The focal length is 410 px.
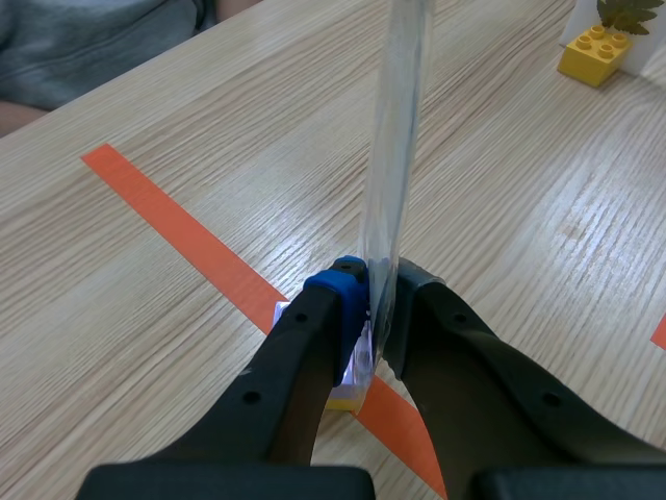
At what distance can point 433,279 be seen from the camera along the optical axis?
11.9cm

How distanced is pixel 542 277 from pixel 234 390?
18.0 centimetres

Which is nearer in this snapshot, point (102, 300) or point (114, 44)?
point (102, 300)

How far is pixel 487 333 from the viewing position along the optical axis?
94 millimetres

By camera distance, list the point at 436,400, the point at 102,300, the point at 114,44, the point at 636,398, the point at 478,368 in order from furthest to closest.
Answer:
the point at 114,44
the point at 102,300
the point at 636,398
the point at 436,400
the point at 478,368

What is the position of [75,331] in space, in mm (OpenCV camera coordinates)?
(-129, 36, 200)

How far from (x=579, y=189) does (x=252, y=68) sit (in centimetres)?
25.0

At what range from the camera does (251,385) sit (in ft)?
0.257

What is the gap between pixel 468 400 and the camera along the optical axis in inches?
3.53

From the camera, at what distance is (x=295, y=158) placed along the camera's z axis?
26.2 cm

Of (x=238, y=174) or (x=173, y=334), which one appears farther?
(x=238, y=174)

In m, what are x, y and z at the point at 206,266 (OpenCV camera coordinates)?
(-0.070, 0.004, 0.219)

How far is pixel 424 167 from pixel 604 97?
15.0 cm

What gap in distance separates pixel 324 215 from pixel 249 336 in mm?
82

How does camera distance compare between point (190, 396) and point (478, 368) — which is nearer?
point (478, 368)

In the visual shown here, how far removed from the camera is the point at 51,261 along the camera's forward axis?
8.82 inches

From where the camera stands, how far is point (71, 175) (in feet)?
0.857

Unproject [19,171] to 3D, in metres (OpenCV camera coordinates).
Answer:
(-0.209, -0.058, 0.265)

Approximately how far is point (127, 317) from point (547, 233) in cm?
22.5

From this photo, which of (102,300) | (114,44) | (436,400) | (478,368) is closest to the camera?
(478,368)

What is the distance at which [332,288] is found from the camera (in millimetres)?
119

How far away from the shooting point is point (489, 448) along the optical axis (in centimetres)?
8.2

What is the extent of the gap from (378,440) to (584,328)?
0.363 ft
